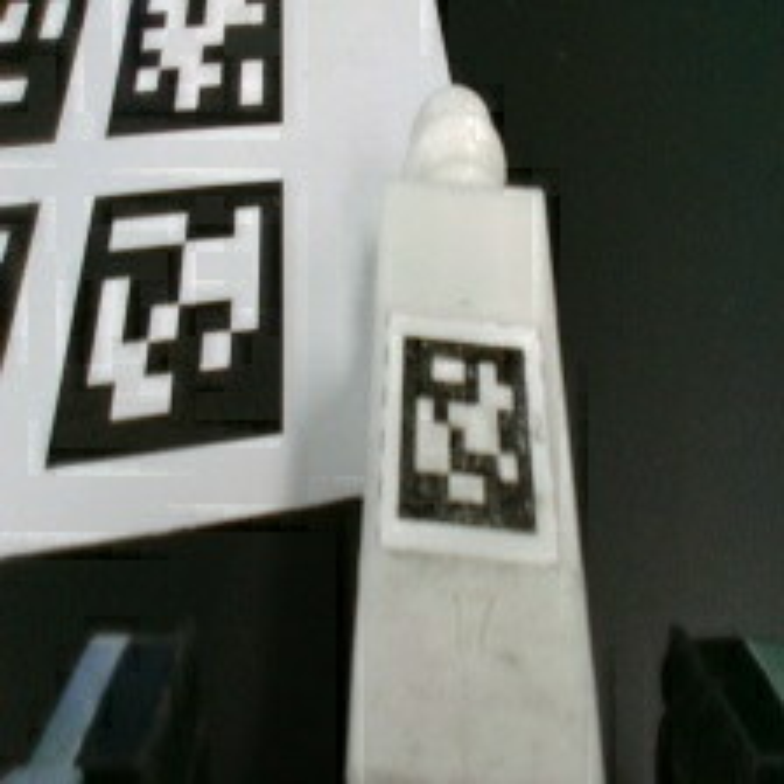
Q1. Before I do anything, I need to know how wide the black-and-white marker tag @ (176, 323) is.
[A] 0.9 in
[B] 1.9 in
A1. B

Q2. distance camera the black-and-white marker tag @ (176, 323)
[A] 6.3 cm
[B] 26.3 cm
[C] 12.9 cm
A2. C

